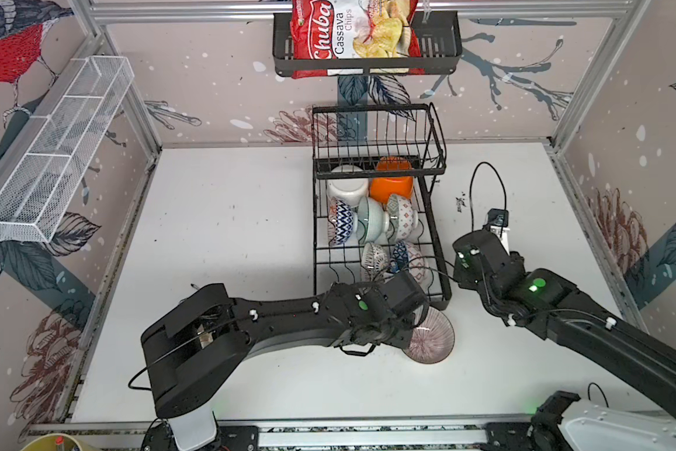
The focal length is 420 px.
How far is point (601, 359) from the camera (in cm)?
50.7
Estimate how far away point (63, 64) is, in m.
0.89
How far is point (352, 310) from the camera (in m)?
0.60
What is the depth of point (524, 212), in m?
1.08
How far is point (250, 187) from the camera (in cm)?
113.9
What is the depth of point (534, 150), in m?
1.23
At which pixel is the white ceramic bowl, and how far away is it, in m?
(349, 183), 1.042 m
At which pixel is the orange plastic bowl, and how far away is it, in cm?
(380, 188), 105.3 cm
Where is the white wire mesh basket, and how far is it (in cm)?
(33, 200), 71.7 cm
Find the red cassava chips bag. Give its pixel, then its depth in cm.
(325, 26), 89.4 cm
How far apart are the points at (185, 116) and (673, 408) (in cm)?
116.4
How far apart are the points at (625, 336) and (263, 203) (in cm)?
81.7
